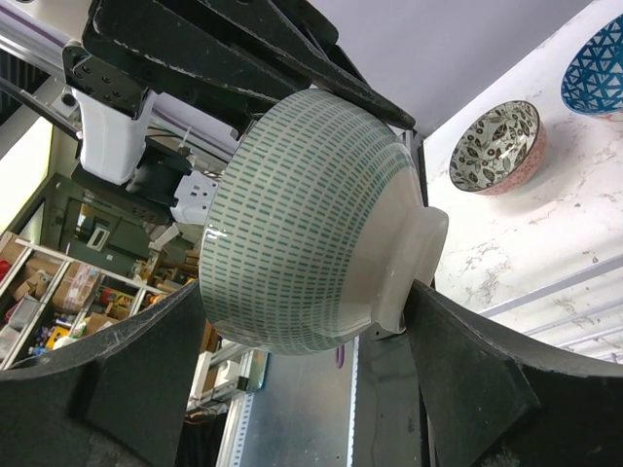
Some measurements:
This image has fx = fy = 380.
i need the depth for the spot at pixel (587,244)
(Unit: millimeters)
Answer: 351 mm.
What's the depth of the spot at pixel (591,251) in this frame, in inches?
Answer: 13.6 in.
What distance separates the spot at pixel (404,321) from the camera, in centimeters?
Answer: 14.3 cm.
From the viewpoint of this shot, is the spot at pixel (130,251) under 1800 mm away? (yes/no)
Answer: No.
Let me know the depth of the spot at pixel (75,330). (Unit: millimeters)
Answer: 2925 mm.
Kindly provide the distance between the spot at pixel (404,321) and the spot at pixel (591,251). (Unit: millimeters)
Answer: 302 mm.
